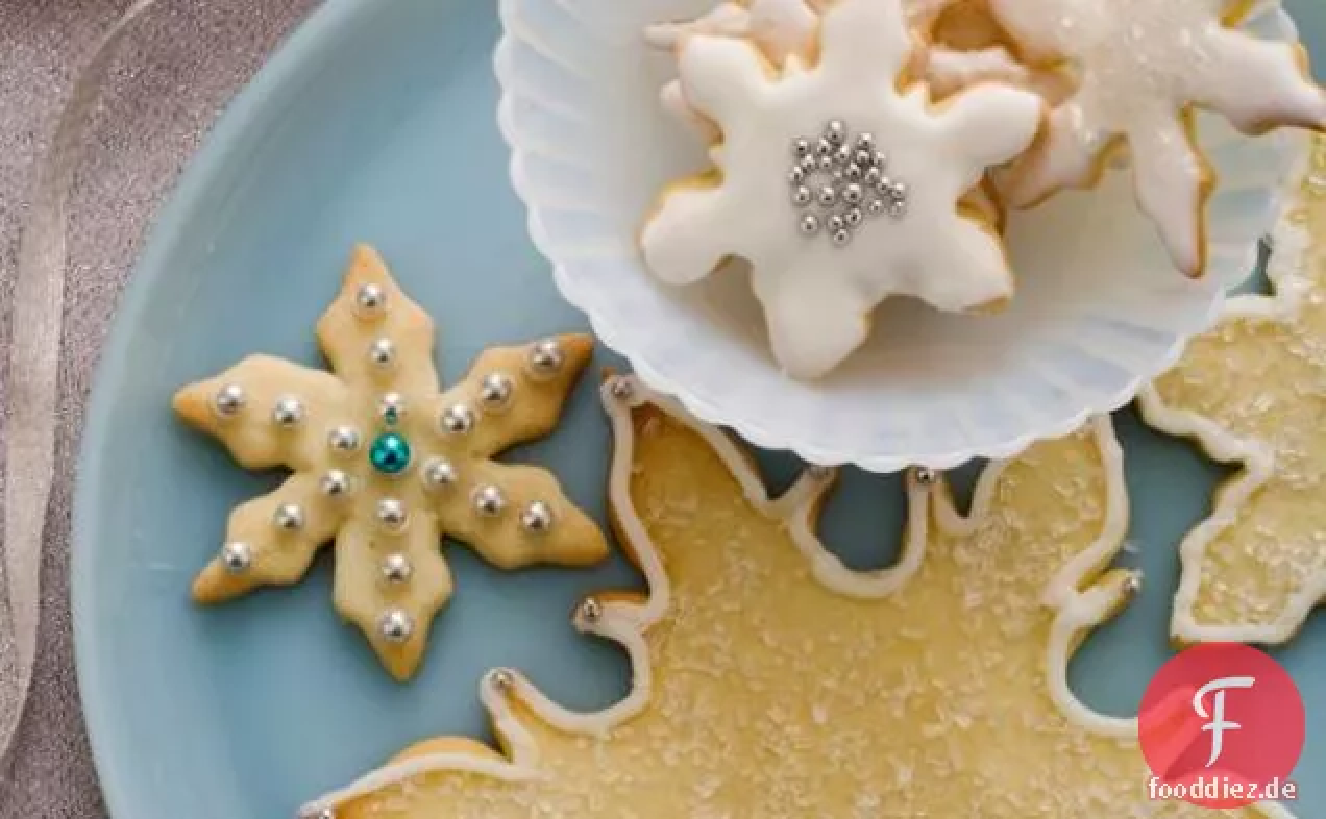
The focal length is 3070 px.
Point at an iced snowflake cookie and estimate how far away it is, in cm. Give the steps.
Position in the image: (388, 465)
Endpoints: (184, 419), (543, 469)
Span in the image = sqrt((543 - 184)^2 + (469 - 419)^2) = 362 px
Actual span ≈ 6.1 cm
Depth = focal length * actual span / span in the image = 3070 * 6.1 / 362 = 51.7 cm
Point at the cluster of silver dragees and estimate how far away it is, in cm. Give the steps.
Position in the image: (841, 184)
Endpoints: (797, 140), (893, 217)
Span in the image = sqrt((893 - 797)^2 + (217 - 140)^2) = 123 px
Actual span ≈ 1.9 cm
Depth = focal length * actual span / span in the image = 3070 * 1.9 / 123 = 47.4 cm
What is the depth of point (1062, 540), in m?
0.52
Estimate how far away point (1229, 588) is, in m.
0.52
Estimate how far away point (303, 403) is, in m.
0.52
